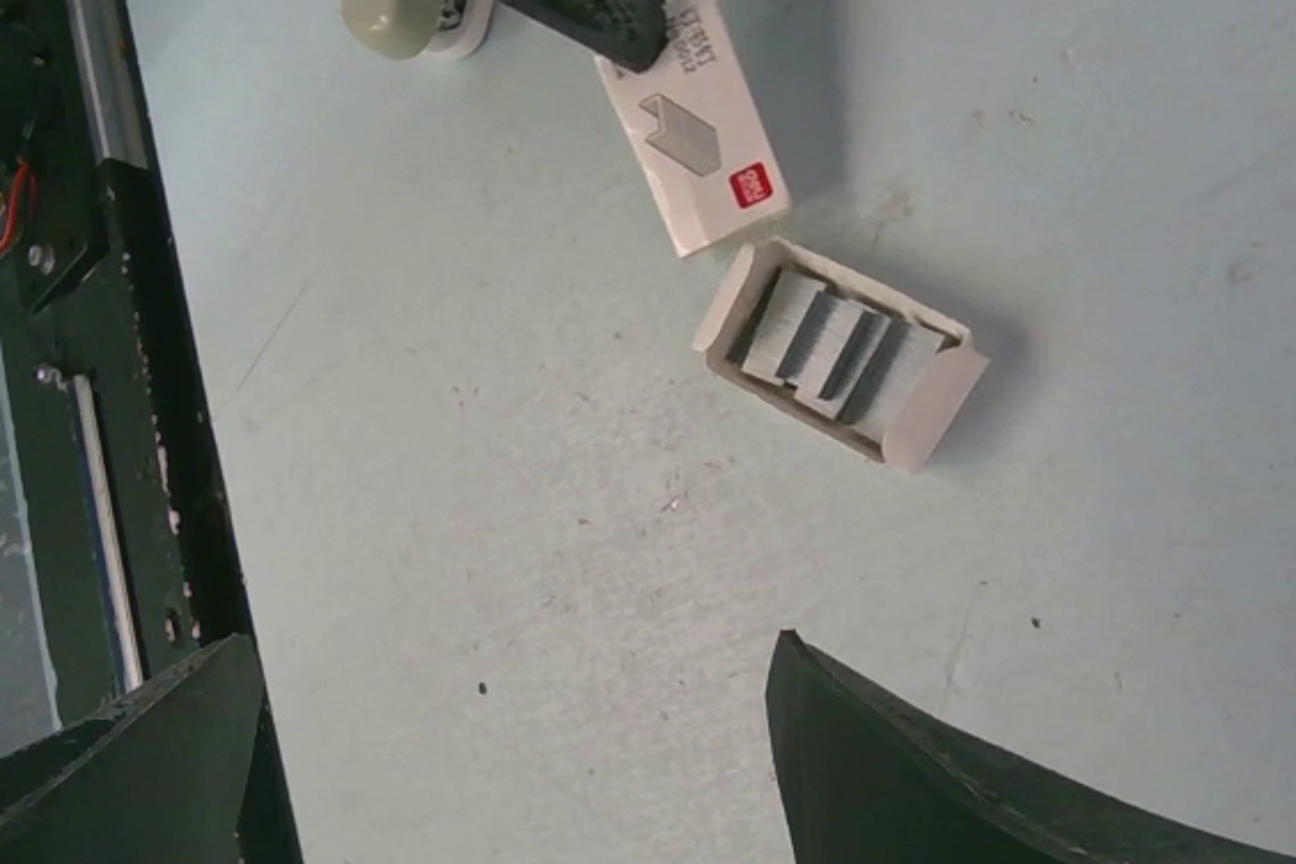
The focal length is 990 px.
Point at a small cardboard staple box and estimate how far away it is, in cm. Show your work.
Position in the image: (927, 395)
Edges: (717, 292), (958, 412)
Span in the image = sqrt((958 - 717)^2 + (412 - 292)^2) = 269 px
True span: about 6.2 cm
Depth = focal length * true span / span in the image = 990 * 6.2 / 269 = 22.8 cm
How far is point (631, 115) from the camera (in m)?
0.24
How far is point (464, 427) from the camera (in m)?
0.31
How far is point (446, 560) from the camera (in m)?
0.32
